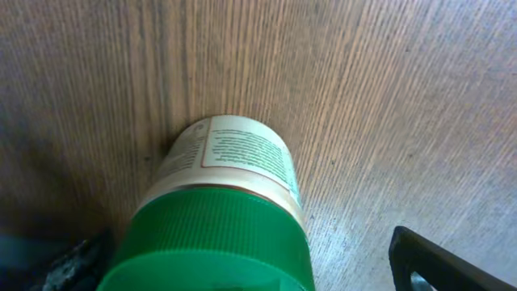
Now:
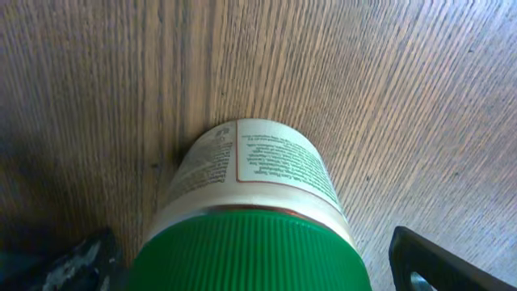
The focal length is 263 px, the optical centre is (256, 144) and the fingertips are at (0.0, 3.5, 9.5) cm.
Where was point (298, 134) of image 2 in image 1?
[264, 127]
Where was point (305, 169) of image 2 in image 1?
[261, 156]
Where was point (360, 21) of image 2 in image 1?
[310, 28]
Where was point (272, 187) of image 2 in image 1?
[228, 170]
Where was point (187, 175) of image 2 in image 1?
[166, 164]
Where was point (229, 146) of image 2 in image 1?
[200, 140]
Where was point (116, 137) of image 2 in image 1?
[112, 135]
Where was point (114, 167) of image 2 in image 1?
[112, 161]
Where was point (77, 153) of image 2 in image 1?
[80, 151]
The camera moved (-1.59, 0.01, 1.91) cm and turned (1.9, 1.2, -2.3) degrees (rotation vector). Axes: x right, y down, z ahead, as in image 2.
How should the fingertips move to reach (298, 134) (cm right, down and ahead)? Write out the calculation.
Same point in image 1: (264, 127)
Lens distortion: small
Corrected for the turn = (264, 127) rotated by (-1.9, -1.2, 2.3) degrees = (259, 136)
Disparity in x = 259 − 298 = -39 px
Pixels from centre = 259 − 256 = 3 px
Depth = (focal length × move right − pixels from centre × move ahead) / disparity = (263 × (-1.59) − 3 × 1.91) / (-39) = (-418.17 − 5.73) / (-39) = -423.9 / (-39) = 10.9 cm
Right of the camera = (x − centre x) × depth / focal length = (298 − 256) × 10.9 / 263 = 1.7 cm
Down from the camera = (y − centre y) × depth / focal length = (134 − 144) × 10.9 / 263 = -0.4 cm
Offset = (right, down, depth) − fingertips = (1.7, -0.4, 10.9) − (0.0, 3.5, 9.5) = (1.7, -3.9, 1.4) cm
Is that point where the fingertips would close? no
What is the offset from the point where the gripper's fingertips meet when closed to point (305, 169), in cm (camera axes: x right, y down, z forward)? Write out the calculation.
Same point in image 1: (261, 156)
Lens distortion: small
Corrected for the turn = (261, 156) rotated by (-1.9, -1.2, 2.3) degrees = (255, 165)
Disparity in x = 255 − 305 = -50 px
Pixels from centre = 255 − 256 = -1 px
Depth = (focal length × move right − pixels from centre × move ahead) / disparity = (263 × (-1.59) − (-1) × 1.91) / (-50) = (-418.17 − (-1.91)) / (-50) = -416.26 / (-50) = 8.3 cm
Right of the camera = (x − centre x) × depth / focal length = (305 − 256) × 8.3 / 263 = 1.5 cm
Down from the camera = (y − centre y) × depth / focal length = (169 − 144) × 8.3 / 263 = 0.8 cm
Offset = (right, down, depth) − fingertips = (1.5, 0.8, 8.3) − (0.0, 3.5, 9.5) = (1.5, -2.7, -1.2) cm
Is that point where the fingertips would close? no
